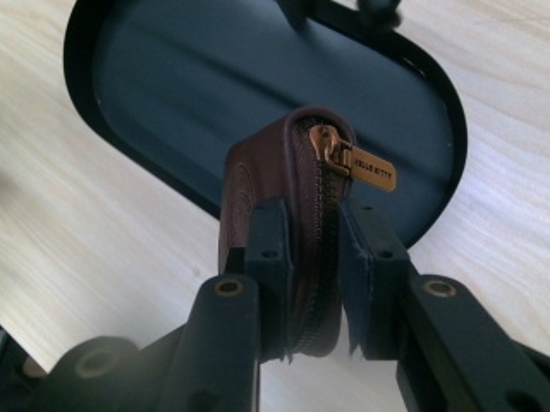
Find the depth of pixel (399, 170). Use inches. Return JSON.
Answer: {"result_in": 9.3}
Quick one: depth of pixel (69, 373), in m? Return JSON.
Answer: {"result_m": 0.055}
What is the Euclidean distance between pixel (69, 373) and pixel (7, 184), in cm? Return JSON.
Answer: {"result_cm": 34.3}
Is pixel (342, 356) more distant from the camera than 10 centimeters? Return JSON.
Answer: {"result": true}
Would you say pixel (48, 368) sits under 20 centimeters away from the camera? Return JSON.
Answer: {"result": false}
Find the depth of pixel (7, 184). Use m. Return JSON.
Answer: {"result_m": 0.327}
